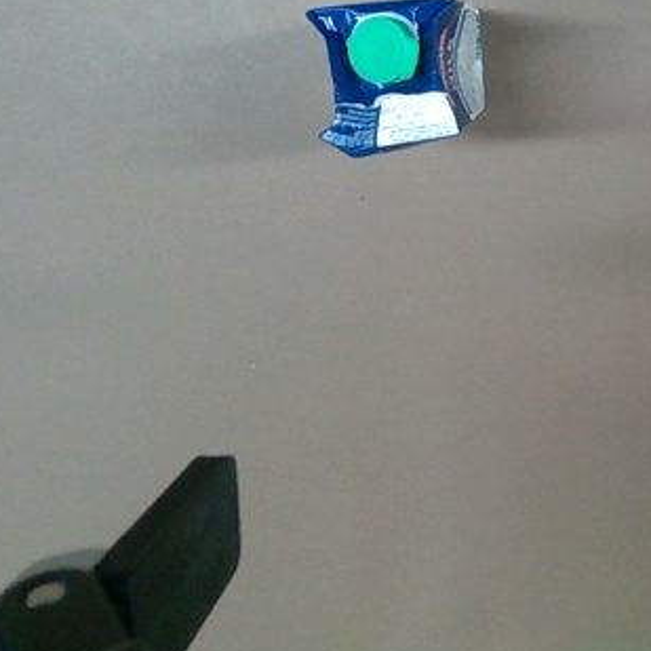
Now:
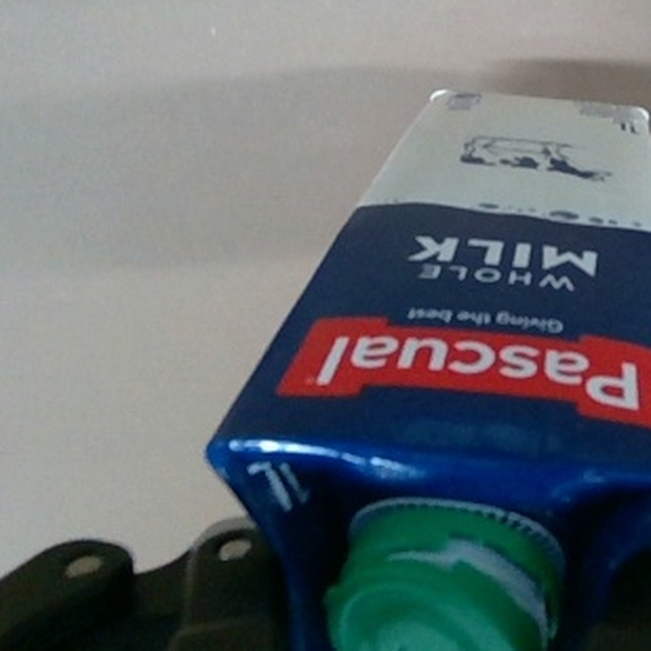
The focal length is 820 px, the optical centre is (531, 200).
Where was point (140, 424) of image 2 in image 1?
[162, 299]
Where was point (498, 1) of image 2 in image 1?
out of view
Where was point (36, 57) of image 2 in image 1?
[117, 25]
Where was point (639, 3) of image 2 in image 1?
out of view
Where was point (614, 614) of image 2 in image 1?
on the gripper
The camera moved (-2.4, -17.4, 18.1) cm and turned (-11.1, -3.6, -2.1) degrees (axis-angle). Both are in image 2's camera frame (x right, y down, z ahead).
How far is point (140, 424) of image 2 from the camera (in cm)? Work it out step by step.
Match in image 1: (162, 299)
Lens distortion: small
Corrected for the turn = (162, 299) rotated by (11.1, 3.6, 2.1) degrees = (223, 127)
Shift in y = 127 - 424 = -297 px
Pixels from centre = 127 - 200 = -73 px
Depth = (focal length * move down - pixels from centre * move ahead) / shift = (820 * (-17.4) - (-73) * 18.1) / (-297) = (-14268 - (-1321.3)) / (-297) = -12946.7 / (-297) = 43.6 cm
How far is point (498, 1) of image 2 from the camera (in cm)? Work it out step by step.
Match in image 1: out of view, so can't triangulate
Depth ≈ 33.8 cm
